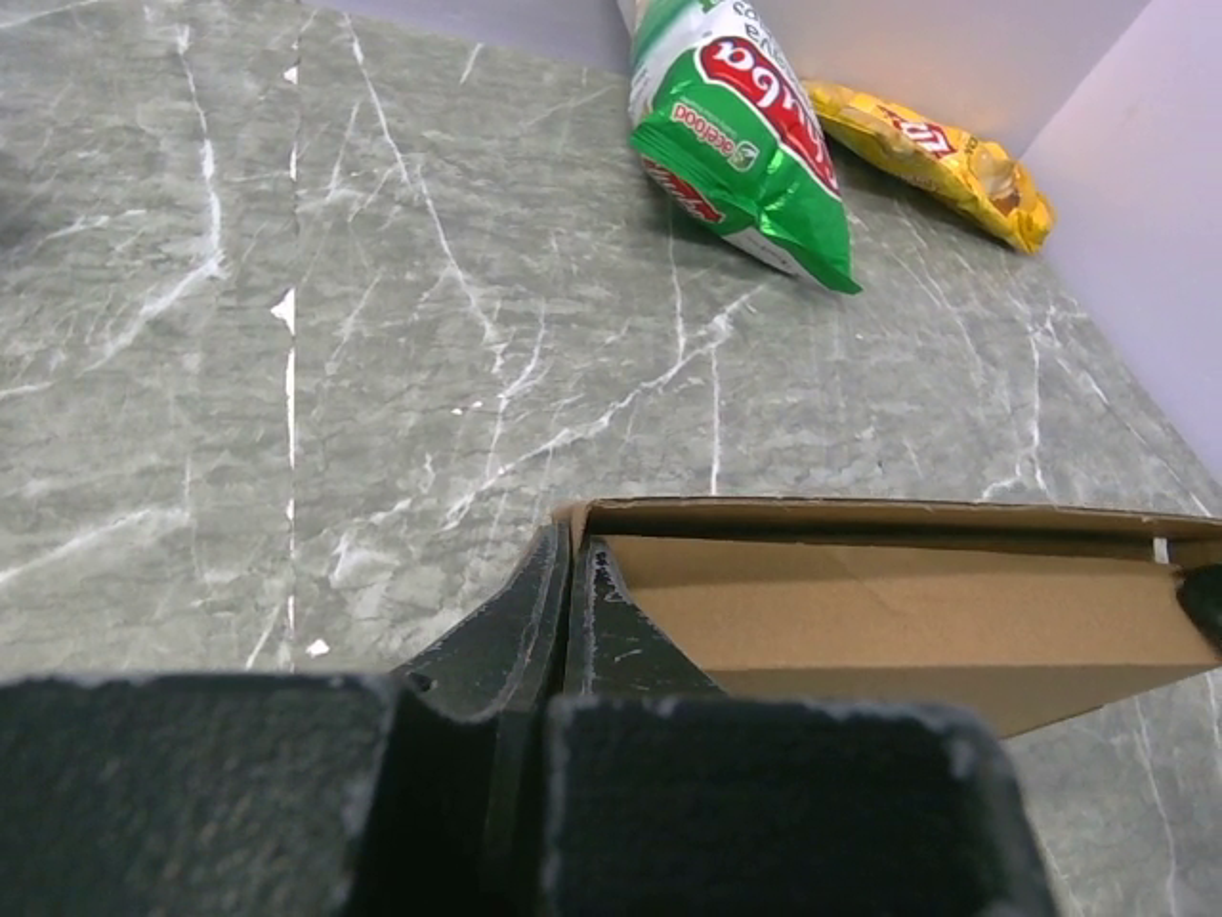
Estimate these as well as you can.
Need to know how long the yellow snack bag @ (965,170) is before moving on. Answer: Best guess, 23.4 centimeters.
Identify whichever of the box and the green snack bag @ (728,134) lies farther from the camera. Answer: My answer is the green snack bag.
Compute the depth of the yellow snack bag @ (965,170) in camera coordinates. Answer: Close to 57.7 centimeters.
